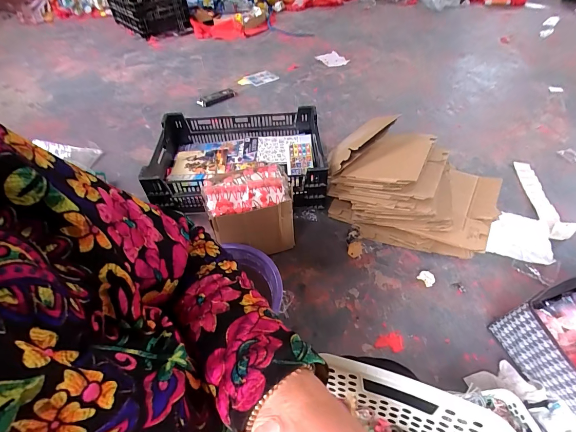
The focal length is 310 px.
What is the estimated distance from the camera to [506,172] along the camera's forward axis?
1233 mm

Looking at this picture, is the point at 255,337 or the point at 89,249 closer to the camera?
the point at 89,249

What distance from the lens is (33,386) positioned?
0.470 ft

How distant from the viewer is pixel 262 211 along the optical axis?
2.702ft

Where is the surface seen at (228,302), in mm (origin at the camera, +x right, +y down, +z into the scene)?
(-49, 72, 259)

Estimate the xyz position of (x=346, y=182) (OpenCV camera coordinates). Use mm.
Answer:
(192, -110, 1016)

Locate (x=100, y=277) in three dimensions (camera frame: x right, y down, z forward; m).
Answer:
(-0.116, 0.038, 0.193)

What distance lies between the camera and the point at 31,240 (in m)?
0.17

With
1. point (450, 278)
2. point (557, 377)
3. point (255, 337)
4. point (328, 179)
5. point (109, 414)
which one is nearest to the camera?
point (109, 414)

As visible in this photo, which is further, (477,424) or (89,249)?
(477,424)

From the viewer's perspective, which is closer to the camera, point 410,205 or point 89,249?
point 89,249

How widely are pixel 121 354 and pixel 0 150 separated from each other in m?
0.14

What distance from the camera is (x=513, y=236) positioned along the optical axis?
3.312 feet

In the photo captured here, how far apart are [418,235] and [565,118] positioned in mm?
1169

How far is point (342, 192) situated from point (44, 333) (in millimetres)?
934

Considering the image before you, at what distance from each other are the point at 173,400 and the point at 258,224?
2.213ft

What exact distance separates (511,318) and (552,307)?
0.351ft

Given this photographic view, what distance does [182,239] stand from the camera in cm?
29.5

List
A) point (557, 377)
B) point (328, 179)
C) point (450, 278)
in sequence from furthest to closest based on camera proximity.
1. point (328, 179)
2. point (450, 278)
3. point (557, 377)

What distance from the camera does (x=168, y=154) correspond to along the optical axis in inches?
51.22

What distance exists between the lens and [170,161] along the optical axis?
1.31m

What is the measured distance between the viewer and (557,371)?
0.62m

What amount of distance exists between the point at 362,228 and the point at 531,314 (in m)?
0.48
